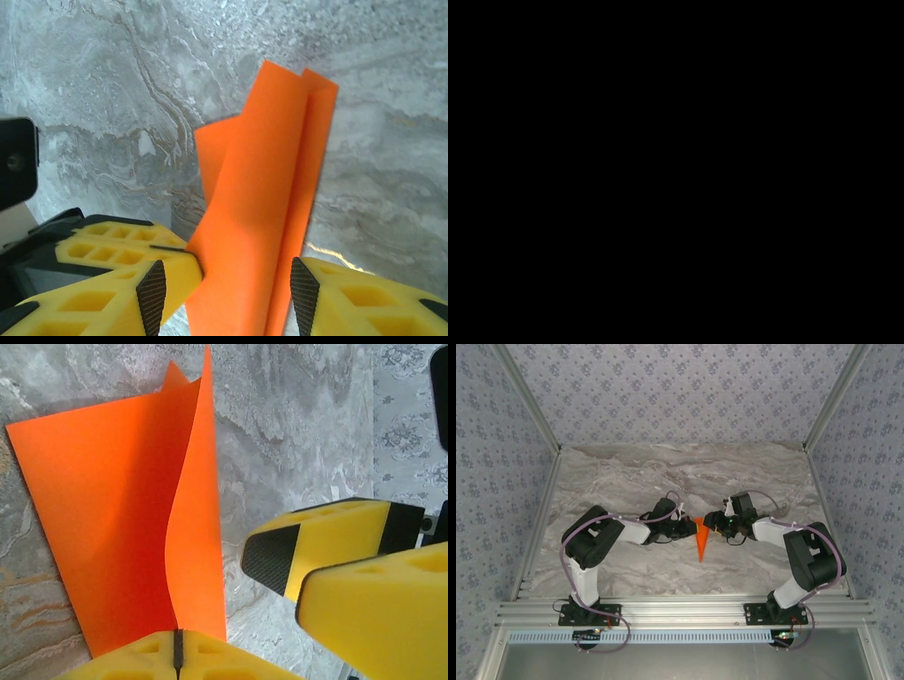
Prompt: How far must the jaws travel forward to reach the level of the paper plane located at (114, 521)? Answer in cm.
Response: 2.0 centimetres forward.

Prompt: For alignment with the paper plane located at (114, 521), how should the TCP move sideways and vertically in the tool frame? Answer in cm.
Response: 1.8 centimetres to the left and 2.9 centimetres up in the gripper frame.

